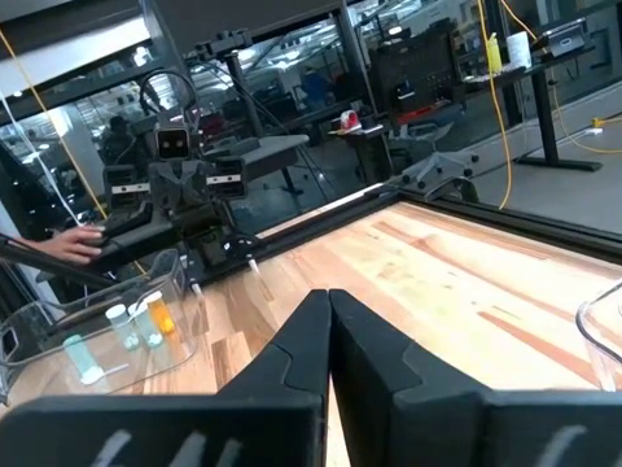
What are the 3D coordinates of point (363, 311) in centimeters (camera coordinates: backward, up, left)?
(-9.0, -1.7, -1.1)

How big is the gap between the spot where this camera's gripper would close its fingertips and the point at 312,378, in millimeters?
48

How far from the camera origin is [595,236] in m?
0.451

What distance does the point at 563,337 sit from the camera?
354 mm

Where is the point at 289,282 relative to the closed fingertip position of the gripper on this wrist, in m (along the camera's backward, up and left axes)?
(-0.539, -0.057, 0.039)

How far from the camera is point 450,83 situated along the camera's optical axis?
2.478 m

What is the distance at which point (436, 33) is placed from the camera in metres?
2.370

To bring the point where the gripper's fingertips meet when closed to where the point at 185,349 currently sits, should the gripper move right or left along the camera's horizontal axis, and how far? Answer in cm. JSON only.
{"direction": "left", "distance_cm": 17.1}

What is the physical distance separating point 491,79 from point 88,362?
2704 millimetres

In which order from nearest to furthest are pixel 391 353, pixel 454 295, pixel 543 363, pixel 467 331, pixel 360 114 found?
1. pixel 391 353
2. pixel 543 363
3. pixel 467 331
4. pixel 454 295
5. pixel 360 114

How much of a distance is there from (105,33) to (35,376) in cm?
353.7

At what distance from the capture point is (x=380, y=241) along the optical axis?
672mm

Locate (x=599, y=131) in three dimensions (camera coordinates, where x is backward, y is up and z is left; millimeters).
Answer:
(-3578, 850, -2401)

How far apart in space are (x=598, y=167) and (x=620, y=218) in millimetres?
847

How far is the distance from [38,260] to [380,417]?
75.1 centimetres

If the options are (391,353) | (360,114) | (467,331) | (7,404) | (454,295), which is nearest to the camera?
(391,353)

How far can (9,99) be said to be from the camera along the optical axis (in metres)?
3.212

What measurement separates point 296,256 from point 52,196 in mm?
3509

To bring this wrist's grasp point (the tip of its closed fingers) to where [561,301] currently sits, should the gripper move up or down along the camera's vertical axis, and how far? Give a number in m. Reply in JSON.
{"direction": "down", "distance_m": 0.045}

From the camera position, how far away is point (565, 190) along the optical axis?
9.054 feet

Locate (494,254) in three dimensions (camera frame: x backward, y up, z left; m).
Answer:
(-0.519, -0.026, -0.222)

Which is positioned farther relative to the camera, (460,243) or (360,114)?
(360,114)

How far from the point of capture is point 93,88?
11.168ft

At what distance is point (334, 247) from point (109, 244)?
65.6 centimetres

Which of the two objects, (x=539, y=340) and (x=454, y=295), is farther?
(x=454, y=295)

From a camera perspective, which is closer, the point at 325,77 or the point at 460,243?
the point at 460,243

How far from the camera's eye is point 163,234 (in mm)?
1079
